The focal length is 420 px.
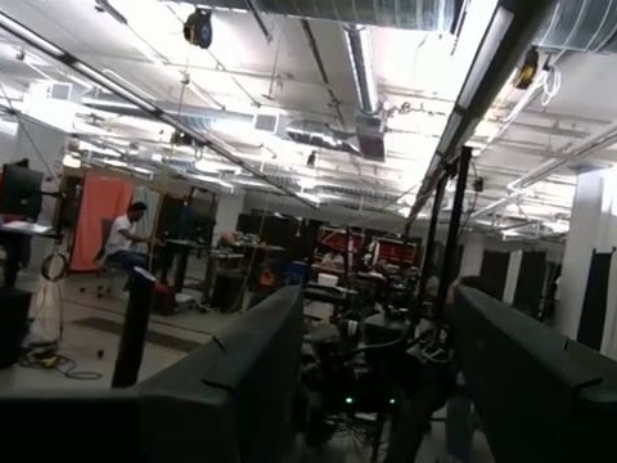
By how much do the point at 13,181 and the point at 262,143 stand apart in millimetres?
3044

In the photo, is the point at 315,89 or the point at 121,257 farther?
the point at 121,257

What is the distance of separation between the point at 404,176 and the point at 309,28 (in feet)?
8.84

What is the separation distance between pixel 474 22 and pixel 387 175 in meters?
3.55

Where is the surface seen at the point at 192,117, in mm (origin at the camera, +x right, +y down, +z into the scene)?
(-1498, -1480, 5565)

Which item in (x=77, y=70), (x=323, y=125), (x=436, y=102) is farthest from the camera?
(x=323, y=125)

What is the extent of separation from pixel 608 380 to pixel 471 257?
568.9 centimetres

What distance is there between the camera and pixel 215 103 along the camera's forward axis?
5.54 metres

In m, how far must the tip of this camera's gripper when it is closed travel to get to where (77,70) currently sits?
3.97

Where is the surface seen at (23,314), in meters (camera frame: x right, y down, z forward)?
(-2.140, 0.627, 3.309)

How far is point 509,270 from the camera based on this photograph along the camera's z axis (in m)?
5.10

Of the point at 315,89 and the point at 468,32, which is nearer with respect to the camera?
the point at 468,32

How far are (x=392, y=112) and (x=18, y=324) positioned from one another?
3832 mm

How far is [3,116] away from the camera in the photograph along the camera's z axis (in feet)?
16.80

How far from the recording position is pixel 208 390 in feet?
0.19

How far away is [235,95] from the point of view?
5229mm

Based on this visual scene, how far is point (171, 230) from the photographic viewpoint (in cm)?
588.9

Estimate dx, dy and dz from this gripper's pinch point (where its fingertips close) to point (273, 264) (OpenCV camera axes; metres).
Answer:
(-0.507, 0.445, 5.879)

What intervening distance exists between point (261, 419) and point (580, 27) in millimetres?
2581

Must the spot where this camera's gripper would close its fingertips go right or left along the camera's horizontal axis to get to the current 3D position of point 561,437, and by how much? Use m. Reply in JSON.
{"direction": "right", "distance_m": 0.018}

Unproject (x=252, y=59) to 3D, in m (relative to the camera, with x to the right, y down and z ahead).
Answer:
(-0.556, -1.735, 4.276)

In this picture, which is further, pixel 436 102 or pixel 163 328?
pixel 163 328

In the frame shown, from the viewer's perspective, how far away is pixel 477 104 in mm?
2389

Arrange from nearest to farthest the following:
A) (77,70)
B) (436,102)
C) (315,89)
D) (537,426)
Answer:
1. (537,426)
2. (77,70)
3. (436,102)
4. (315,89)

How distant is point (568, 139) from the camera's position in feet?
13.67

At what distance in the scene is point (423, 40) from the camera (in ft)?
10.25

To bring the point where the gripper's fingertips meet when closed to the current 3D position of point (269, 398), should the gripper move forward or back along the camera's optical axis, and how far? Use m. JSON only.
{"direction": "back", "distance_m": 0.035}
